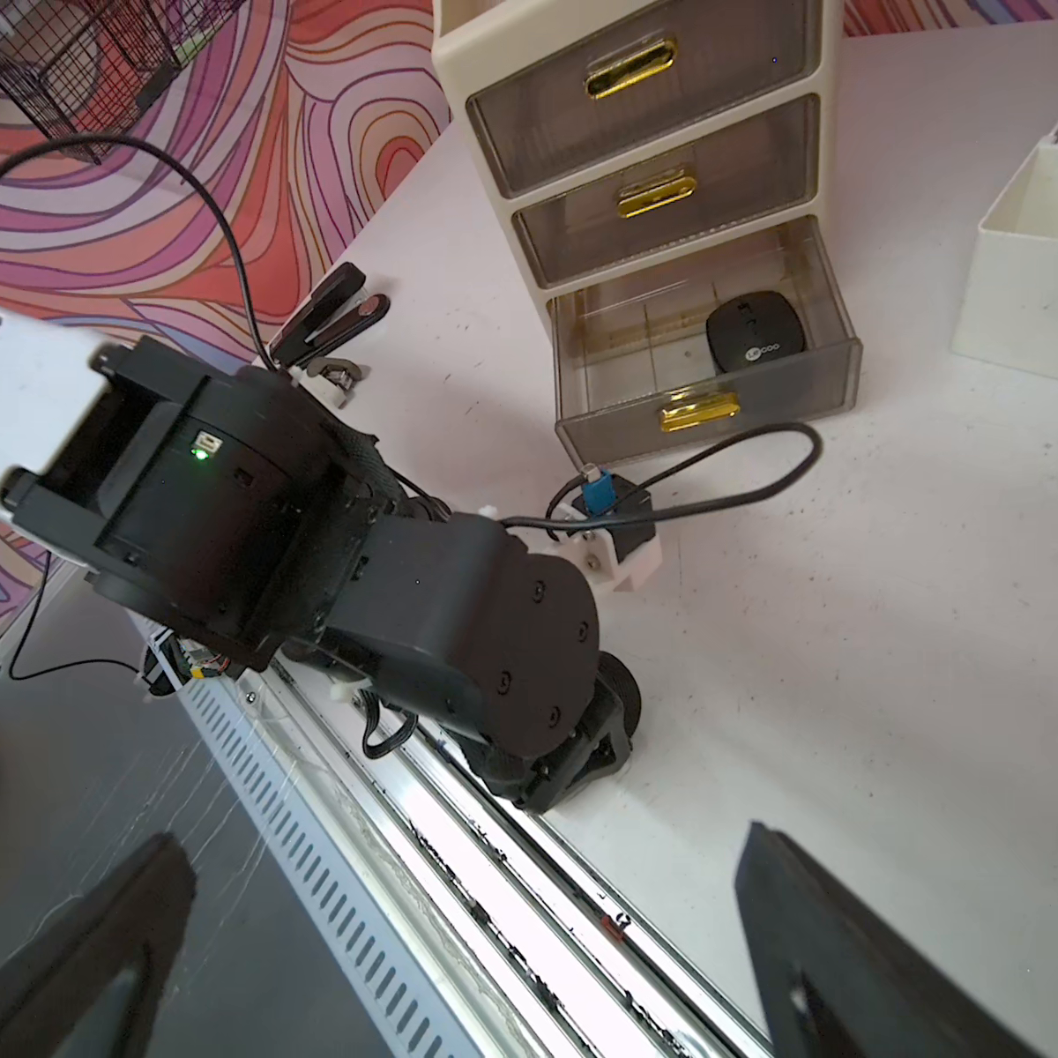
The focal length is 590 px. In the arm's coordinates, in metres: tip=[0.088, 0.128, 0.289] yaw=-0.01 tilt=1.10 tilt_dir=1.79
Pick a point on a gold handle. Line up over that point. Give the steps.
Gold handle: pixel (650, 60)
Going straight down, the gripper lands at: (693, 929)
Offset right in the picture ~ 0.075 m, ignoring height (the point only appears left of the landing spot because of the viewpoint)
Offset up in the picture ~ 0.377 m
Picture right, in the arm's axes = (cos(yaw), sin(yaw)) = (cos(-0.01), sin(-0.01)) = (1.000, -0.010)
Picture up, in the arm's axes = (-sin(yaw), cos(yaw)) = (0.010, 1.000)
Move = offset right * picture right + offset up * picture up = 0.075 * (1.000, -0.010) + 0.377 * (0.010, 1.000) = (0.079, 0.376) m
New position = tip + move = (0.088, 0.128) + (0.079, 0.376) = (0.167, 0.504) m
Distance to move = sqrt(0.079**2 + 0.376**2) = 0.384 m
Lined up before the move (within 0.02 m)? 0.384 >= 0.02, so no
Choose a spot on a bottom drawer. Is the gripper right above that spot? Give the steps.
Bottom drawer: pixel (685, 391)
Going straight down, the gripper lands at: (693, 929)
Offset right in the picture ~ 0.057 m
Offset up in the picture ~ 0.283 m
Picture right, in the arm's axes = (cos(yaw), sin(yaw)) = (cos(-0.01), sin(-0.01)) = (1.000, -0.010)
Picture up, in the arm's axes = (-sin(yaw), cos(yaw)) = (0.010, 1.000)
Move = offset right * picture right + offset up * picture up = 0.057 * (1.000, -0.010) + 0.283 * (0.010, 1.000) = (0.060, 0.282) m
New position = tip + move = (0.088, 0.128) + (0.060, 0.282) = (0.148, 0.410) m
Distance to move = sqrt(0.060**2 + 0.282**2) = 0.288 m
Lined up (within 0.02 m)? 0.288 >= 0.02, so no
